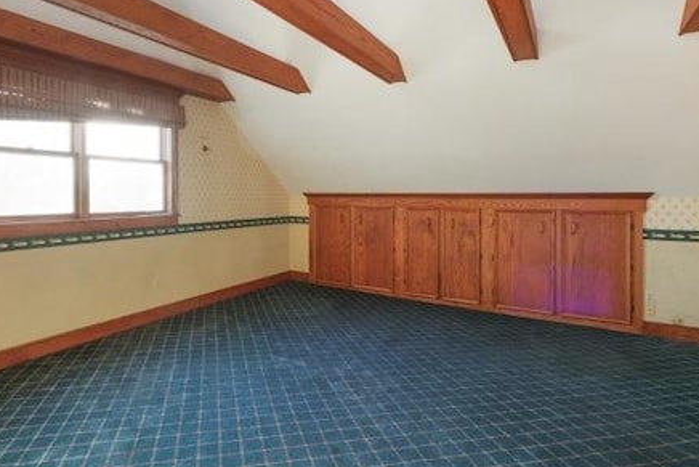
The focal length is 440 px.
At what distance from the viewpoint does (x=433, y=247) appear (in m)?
5.10

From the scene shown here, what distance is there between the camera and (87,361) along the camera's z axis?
3138 mm

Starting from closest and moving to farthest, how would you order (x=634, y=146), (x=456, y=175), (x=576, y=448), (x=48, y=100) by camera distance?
1. (x=576, y=448)
2. (x=48, y=100)
3. (x=634, y=146)
4. (x=456, y=175)

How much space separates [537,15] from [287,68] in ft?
6.22

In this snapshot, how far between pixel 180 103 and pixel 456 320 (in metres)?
3.46

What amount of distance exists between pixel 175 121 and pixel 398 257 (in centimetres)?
291

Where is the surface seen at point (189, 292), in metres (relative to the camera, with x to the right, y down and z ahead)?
(-1.67, 0.61, 4.48)

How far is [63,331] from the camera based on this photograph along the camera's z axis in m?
3.33

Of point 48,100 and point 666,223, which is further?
point 666,223

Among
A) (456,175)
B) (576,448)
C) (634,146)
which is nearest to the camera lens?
(576,448)

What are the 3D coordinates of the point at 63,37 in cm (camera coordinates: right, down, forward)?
(-206, -140, 284)

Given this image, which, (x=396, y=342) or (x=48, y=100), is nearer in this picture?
(x=48, y=100)

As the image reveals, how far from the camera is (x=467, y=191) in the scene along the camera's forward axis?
4838 millimetres

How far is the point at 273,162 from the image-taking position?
530 cm

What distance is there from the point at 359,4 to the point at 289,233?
12.0 ft

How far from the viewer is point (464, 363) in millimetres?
3469

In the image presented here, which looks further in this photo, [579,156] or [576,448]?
[579,156]

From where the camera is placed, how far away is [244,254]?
522 centimetres

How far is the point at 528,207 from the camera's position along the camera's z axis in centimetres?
464

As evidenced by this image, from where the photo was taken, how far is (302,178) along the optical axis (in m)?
5.45

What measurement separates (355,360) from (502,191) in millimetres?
2398

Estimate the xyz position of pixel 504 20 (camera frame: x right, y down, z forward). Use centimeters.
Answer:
(80, -112, 232)

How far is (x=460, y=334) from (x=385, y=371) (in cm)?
113
